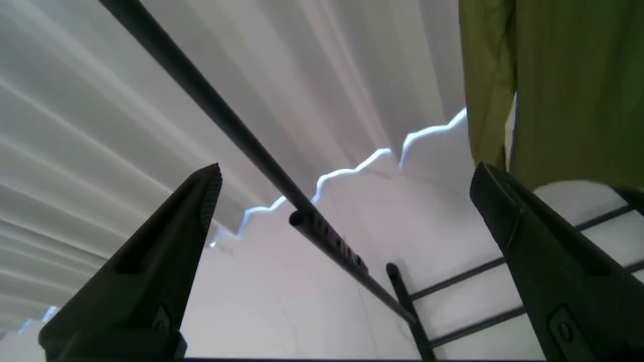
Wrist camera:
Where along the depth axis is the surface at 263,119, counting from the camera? 111.4 centimetres
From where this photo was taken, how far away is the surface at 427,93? 116.4 centimetres
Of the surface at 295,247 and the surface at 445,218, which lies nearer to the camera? The surface at 445,218
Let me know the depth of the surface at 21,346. 165.4 centimetres
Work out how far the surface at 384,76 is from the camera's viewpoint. 108.1 centimetres
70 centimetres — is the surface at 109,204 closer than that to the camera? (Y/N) N
